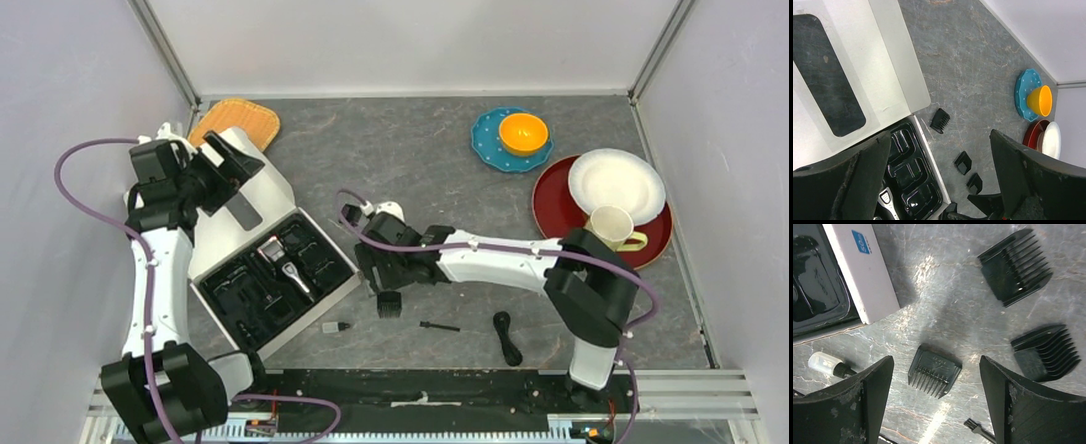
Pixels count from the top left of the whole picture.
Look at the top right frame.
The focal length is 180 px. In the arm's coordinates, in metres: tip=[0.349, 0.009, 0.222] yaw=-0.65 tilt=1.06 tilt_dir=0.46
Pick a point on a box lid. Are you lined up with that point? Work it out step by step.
Box lid: pixel (862, 69)
Where the gripper would land if lowered vertically: (877, 124)
Offset right in the image: about -0.024 m
Offset up in the image: about 0.081 m
Image right, in the arm's axes = (cos(yaw), sin(yaw)) = (cos(-0.65), sin(-0.65)) = (0.796, -0.605)
Image up, in the arm's axes = (-sin(yaw), cos(yaw)) = (0.605, 0.796)
Move = offset right * image right + offset up * image up = -0.024 * (0.796, -0.605) + 0.081 * (0.605, 0.796) = (0.030, 0.079) m
Target = tip + move = (0.349, 0.009) + (0.030, 0.079) = (0.379, 0.088) m
Distance to move = sqrt(0.030^2 + 0.079^2) = 0.085 m
Lined up (within 0.02 m)? 0.085 >= 0.02, so no
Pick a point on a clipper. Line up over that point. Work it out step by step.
Clipper: pixel (884, 199)
Where the gripper would land if lowered vertically: (877, 124)
Offset right in the image: about 0.016 m
Offset up in the image: about -0.121 m
Image right, in the arm's axes = (cos(yaw), sin(yaw)) = (cos(-0.65), sin(-0.65)) = (0.796, -0.605)
Image up, in the arm's axes = (-sin(yaw), cos(yaw)) = (0.605, 0.796)
Move = offset right * image right + offset up * image up = 0.016 * (0.796, -0.605) + (-0.121) * (0.605, 0.796) = (-0.060, -0.106) m
Target = tip + move = (0.349, 0.009) + (-0.060, -0.106) = (0.289, -0.097) m
Distance to move = sqrt((-0.060)^2 + (-0.106)^2) = 0.122 m
Lined up already (within 0.02 m)? 0.122 >= 0.02, so no
